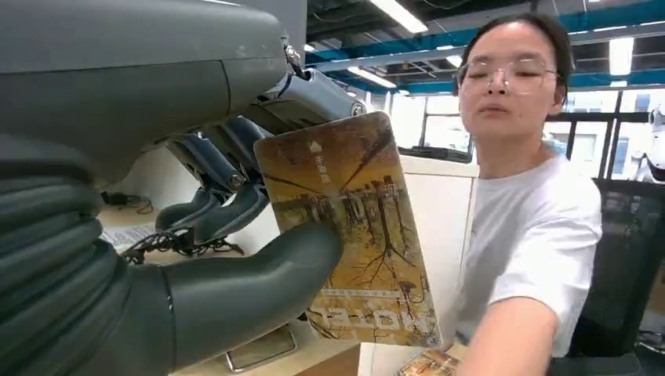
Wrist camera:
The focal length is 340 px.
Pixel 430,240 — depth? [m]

The depth of pixel 430,240 is 0.382 m.

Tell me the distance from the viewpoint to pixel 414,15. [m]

The camera is separated from pixel 414,15 by 3.092 m.

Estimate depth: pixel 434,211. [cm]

The camera sees pixel 434,211 at a depth of 37.9 cm.

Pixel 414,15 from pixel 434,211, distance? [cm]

The real-world distance between pixel 414,15 and pixel 434,211 is approximately 322.9 cm.

